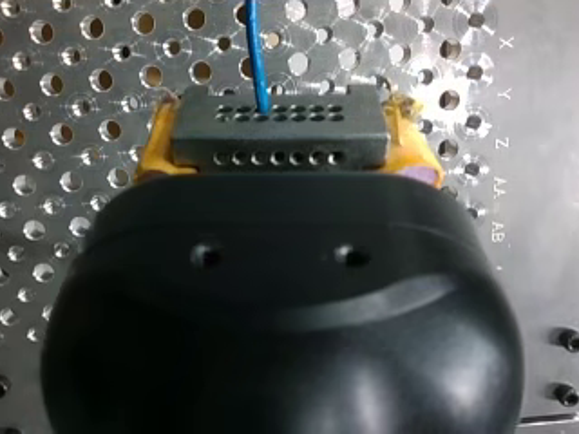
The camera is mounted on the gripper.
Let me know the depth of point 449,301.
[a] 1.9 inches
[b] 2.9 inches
b
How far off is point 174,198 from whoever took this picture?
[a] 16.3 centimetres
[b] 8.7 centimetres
b
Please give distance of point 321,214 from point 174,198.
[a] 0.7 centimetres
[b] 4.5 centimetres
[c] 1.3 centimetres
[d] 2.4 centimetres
d
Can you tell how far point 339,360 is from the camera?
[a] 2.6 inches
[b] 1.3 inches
a
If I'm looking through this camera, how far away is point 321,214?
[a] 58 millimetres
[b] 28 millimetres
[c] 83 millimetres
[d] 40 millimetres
c
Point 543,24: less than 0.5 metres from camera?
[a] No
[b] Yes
b
